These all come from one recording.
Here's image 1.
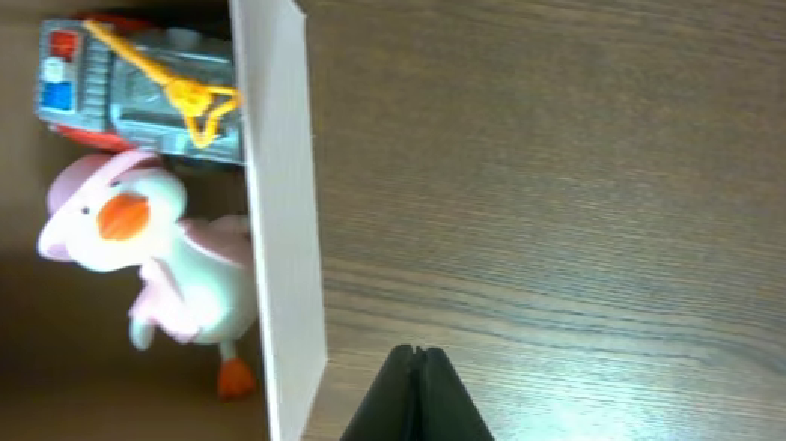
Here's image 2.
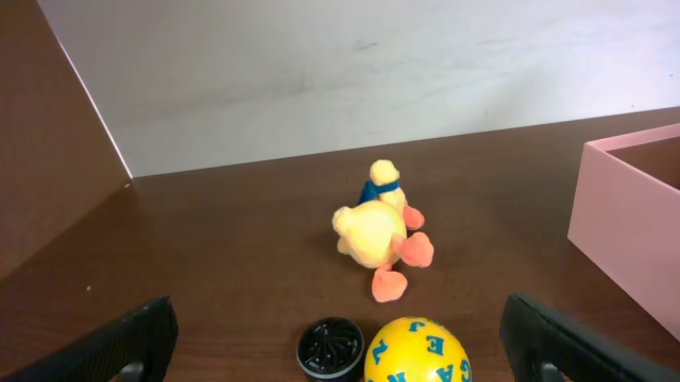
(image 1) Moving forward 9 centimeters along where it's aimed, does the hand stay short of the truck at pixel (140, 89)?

yes

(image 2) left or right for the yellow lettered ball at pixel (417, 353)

Hmm, right.

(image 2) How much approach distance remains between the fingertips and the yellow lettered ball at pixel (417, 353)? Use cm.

That'd be 7.3 centimeters.

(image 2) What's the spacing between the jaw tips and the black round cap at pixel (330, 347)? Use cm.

17.7 centimeters.

